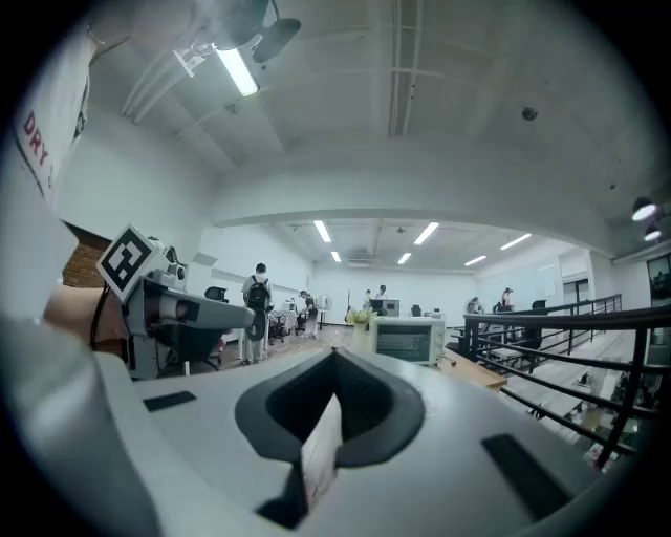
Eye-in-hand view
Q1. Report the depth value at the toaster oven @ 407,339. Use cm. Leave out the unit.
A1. 78.4

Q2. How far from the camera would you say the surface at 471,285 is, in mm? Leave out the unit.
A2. 5179

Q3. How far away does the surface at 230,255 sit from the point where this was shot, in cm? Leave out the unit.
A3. 259.9

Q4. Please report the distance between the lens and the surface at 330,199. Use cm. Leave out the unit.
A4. 172.8

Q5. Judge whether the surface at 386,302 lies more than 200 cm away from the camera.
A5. yes

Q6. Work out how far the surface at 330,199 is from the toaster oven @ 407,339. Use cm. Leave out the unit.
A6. 158.3

